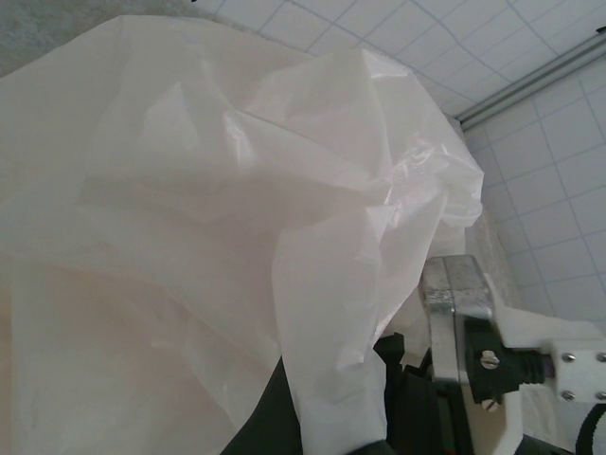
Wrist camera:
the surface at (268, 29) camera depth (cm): 46.8
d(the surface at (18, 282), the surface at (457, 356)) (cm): 23.1
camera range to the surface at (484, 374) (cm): 12.2
